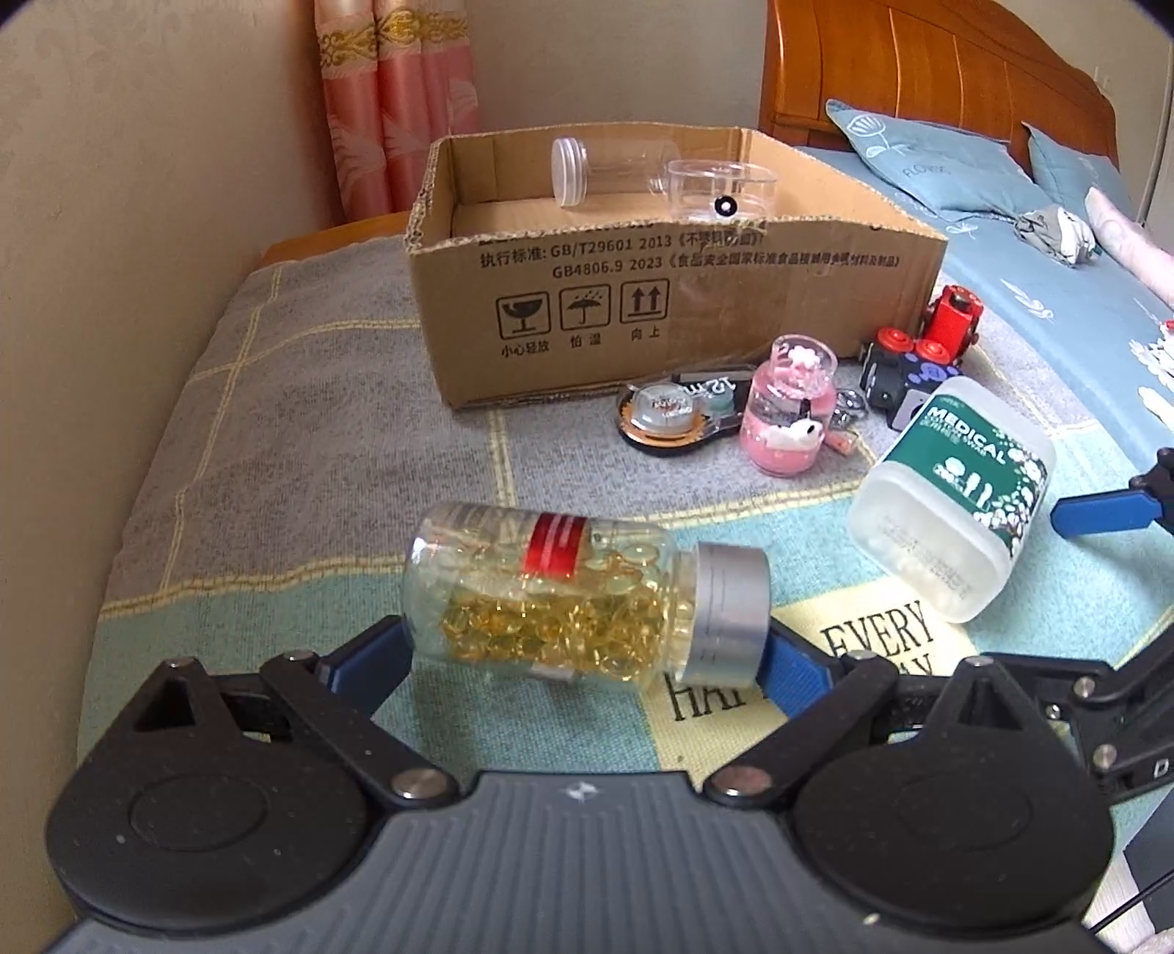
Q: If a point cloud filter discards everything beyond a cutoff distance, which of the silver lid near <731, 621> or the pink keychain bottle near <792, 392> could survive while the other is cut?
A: The silver lid
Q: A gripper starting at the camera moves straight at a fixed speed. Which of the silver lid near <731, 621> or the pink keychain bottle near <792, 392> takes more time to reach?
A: The pink keychain bottle
